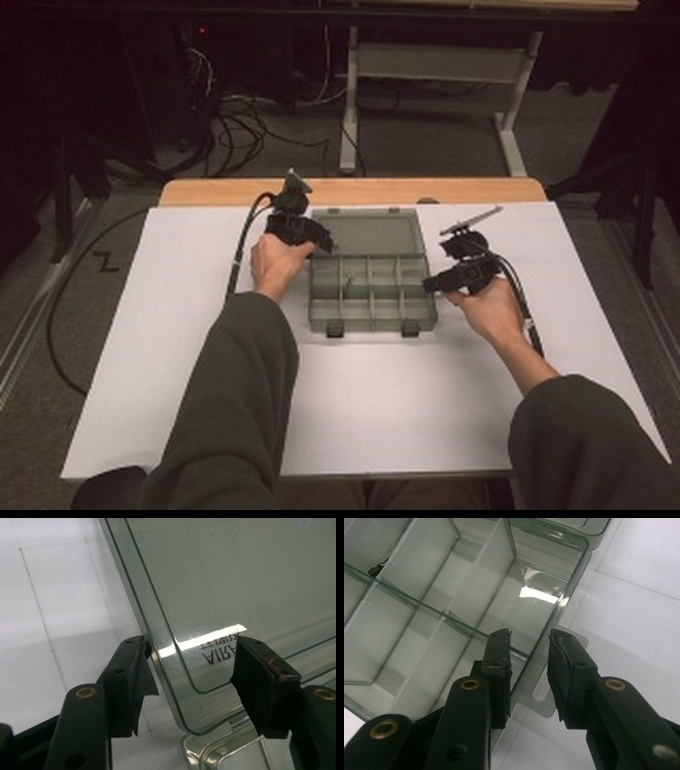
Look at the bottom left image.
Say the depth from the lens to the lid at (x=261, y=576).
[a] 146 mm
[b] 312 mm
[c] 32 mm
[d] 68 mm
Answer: [a] 146 mm
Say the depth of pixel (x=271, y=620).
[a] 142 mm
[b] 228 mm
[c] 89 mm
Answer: [a] 142 mm
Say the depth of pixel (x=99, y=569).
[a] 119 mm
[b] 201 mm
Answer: [a] 119 mm
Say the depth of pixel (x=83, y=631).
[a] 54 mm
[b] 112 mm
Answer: [b] 112 mm
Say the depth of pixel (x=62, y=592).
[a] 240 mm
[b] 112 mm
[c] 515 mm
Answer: [b] 112 mm
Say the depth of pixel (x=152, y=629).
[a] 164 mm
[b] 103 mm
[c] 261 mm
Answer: [b] 103 mm
